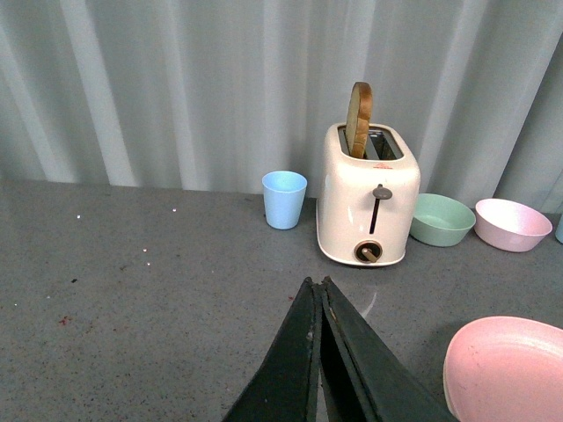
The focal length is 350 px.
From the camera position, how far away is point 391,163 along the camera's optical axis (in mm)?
459

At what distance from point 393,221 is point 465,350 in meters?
0.173

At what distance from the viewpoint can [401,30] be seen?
55.4 cm

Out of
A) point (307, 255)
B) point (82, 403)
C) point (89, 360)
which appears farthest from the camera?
point (307, 255)

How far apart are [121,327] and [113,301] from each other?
48 millimetres

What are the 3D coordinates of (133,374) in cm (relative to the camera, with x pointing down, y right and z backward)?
(16.8, -15.7, -37.0)

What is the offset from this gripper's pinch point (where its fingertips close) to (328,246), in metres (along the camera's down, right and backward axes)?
(0.024, 0.061, -0.418)

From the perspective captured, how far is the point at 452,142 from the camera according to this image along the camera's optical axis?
2.111ft

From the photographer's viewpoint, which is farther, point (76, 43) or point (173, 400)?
point (76, 43)

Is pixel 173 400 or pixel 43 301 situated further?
pixel 43 301

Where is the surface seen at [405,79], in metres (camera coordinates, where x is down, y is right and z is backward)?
(-0.233, 0.211, -0.595)

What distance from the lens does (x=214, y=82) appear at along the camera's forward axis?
61.4 cm

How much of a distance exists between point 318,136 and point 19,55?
0.523 meters

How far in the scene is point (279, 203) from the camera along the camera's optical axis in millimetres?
576

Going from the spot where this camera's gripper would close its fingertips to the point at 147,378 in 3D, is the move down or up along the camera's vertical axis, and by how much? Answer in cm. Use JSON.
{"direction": "down", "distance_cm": 14.9}

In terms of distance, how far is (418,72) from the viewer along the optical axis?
0.581m

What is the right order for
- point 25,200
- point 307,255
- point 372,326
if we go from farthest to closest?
1. point 25,200
2. point 307,255
3. point 372,326

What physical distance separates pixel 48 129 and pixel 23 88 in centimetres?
7.7

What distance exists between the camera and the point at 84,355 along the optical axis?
0.384m

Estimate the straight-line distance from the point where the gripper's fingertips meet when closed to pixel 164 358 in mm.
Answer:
345

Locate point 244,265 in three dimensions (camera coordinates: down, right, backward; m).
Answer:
(0.075, -0.055, -0.526)

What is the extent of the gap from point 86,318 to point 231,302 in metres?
0.178

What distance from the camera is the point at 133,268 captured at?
1.674ft

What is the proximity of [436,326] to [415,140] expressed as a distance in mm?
338

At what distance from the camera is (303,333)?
0.074m

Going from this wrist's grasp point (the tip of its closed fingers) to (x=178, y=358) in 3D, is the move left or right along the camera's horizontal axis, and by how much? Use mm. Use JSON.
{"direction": "left", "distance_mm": 123}

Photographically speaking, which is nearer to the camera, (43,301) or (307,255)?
(43,301)
